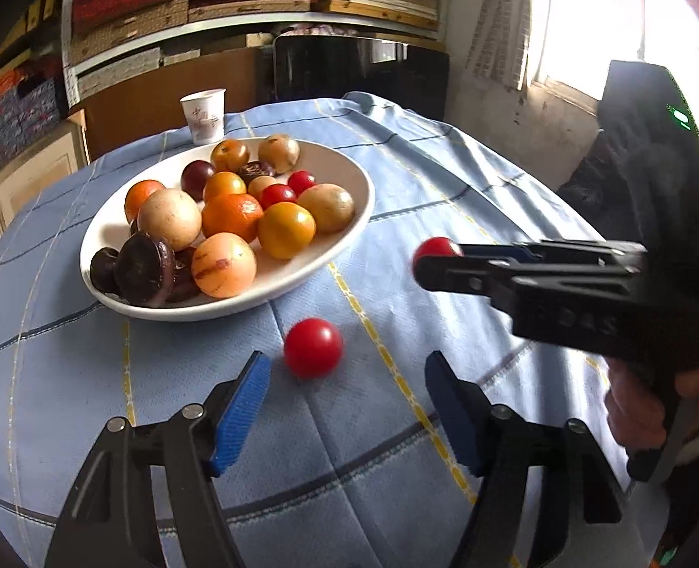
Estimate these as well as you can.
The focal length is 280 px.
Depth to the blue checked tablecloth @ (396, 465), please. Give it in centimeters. It's 12 cm away.
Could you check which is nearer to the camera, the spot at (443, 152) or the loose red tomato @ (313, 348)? The loose red tomato @ (313, 348), it seems.
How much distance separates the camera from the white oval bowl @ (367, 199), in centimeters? Maybe 20 cm.
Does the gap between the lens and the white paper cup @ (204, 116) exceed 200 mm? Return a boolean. true
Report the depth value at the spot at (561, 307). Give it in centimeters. That's 6 cm.
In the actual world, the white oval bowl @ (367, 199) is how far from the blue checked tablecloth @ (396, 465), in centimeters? The distance is about 17 cm.
